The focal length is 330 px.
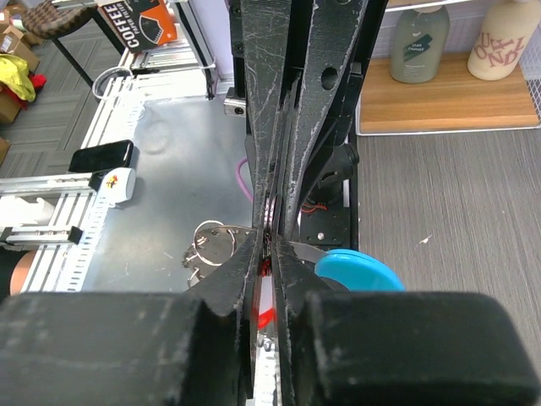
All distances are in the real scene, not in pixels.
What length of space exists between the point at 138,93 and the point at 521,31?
0.77 meters

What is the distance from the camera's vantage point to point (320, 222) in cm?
54.3

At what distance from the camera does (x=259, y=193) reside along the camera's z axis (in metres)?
0.15

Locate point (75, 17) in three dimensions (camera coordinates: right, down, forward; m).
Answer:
(-0.784, -0.740, 1.308)

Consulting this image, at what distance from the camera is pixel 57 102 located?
212.9 cm

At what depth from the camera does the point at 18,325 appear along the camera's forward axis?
3.2cm

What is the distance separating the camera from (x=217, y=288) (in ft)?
0.28

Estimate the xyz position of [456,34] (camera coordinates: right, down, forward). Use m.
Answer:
(0.343, -0.314, 0.610)

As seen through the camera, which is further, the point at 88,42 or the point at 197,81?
the point at 88,42

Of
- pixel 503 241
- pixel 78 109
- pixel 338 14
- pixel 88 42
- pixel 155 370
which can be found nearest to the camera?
pixel 155 370

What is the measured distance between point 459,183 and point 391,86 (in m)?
0.23

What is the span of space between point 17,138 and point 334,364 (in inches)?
102.25

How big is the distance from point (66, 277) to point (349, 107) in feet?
2.02

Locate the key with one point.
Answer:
(266, 296)

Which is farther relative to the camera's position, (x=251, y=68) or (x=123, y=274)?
(x=123, y=274)

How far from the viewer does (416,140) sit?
0.59 metres

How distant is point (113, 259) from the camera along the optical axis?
0.59 metres

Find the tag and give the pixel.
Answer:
(266, 318)

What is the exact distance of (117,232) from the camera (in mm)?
619
